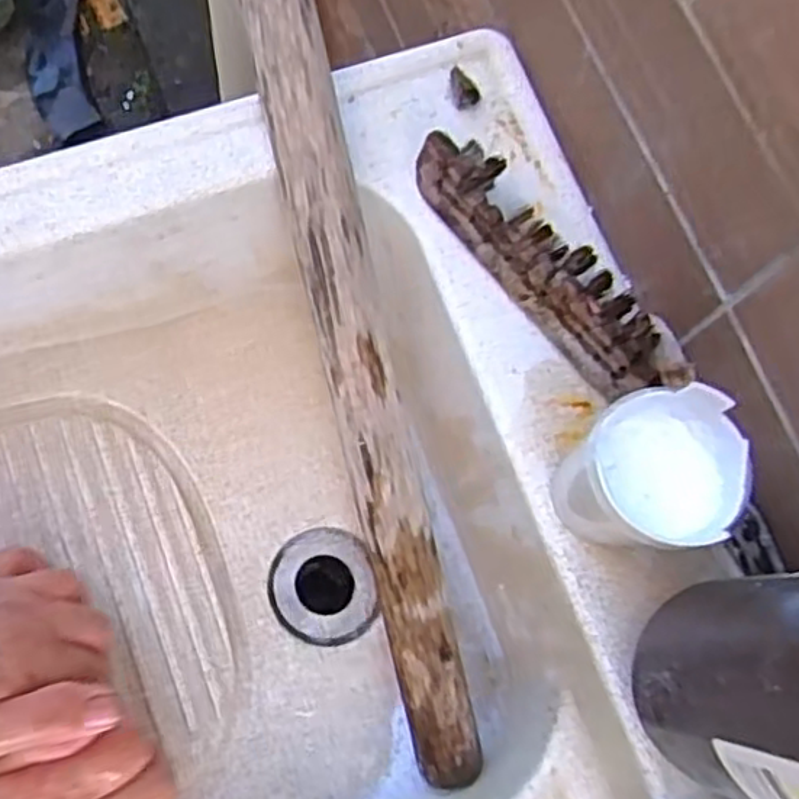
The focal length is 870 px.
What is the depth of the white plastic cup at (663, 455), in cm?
35.1
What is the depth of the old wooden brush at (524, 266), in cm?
39.1
